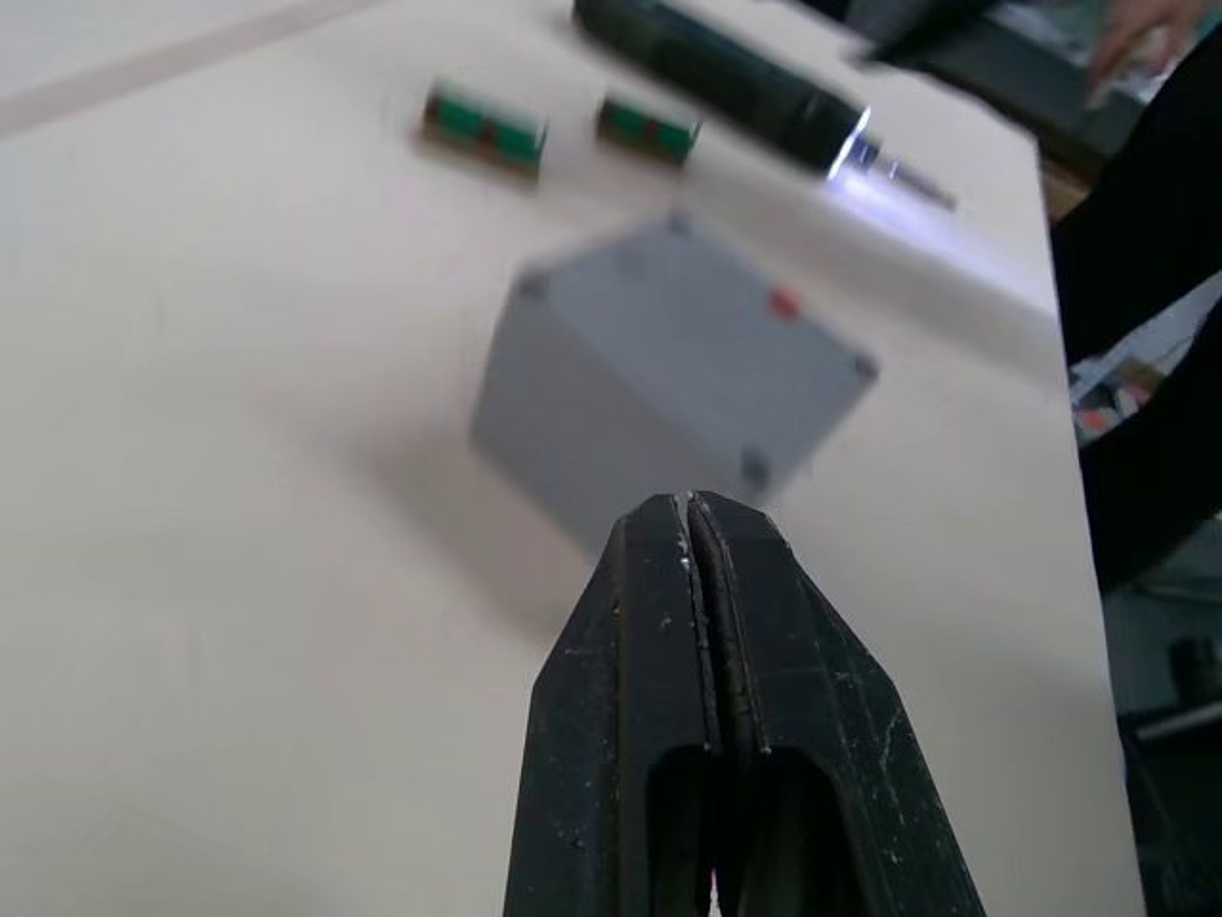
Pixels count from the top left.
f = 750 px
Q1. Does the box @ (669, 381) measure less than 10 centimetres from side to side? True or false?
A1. true

